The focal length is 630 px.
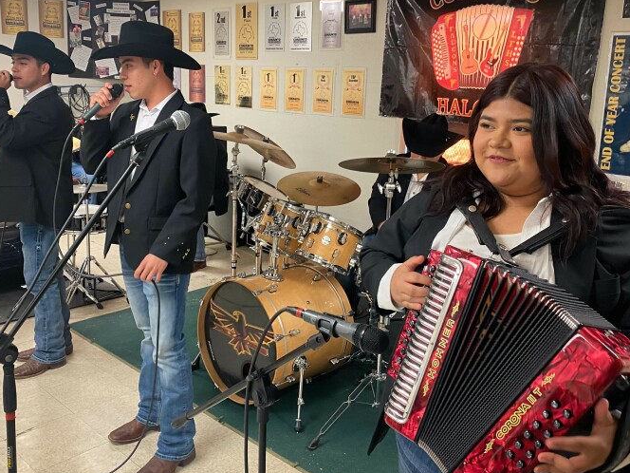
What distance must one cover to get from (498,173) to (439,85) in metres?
3.47

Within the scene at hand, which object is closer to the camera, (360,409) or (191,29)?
(360,409)

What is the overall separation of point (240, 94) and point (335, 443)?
4002 millimetres

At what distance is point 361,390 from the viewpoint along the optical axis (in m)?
3.33

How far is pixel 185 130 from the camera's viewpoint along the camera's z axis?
7.40 ft

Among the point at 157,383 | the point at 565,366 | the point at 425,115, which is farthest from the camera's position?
the point at 425,115

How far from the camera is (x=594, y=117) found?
378 centimetres

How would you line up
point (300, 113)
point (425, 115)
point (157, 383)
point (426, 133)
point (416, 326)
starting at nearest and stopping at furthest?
1. point (416, 326)
2. point (157, 383)
3. point (426, 133)
4. point (425, 115)
5. point (300, 113)

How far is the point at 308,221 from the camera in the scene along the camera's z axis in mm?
3232

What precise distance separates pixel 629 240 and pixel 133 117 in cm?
192

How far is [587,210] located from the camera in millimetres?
1129

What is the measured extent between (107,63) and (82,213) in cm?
333

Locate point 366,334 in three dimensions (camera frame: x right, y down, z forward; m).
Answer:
(0.09, 0.18, 1.12)

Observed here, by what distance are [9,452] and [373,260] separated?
1001 mm

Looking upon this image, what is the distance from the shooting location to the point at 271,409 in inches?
122

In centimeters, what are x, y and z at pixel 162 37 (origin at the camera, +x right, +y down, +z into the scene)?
(-58, -75, 236)

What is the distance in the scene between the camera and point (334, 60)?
5.13m

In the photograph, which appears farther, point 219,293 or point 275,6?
point 275,6

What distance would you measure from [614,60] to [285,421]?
2.76 m

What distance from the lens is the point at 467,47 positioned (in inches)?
168

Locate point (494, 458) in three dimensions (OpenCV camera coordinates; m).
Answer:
(0.30, 0.37, 1.04)

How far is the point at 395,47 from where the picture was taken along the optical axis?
184 inches

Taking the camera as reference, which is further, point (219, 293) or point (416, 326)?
point (219, 293)
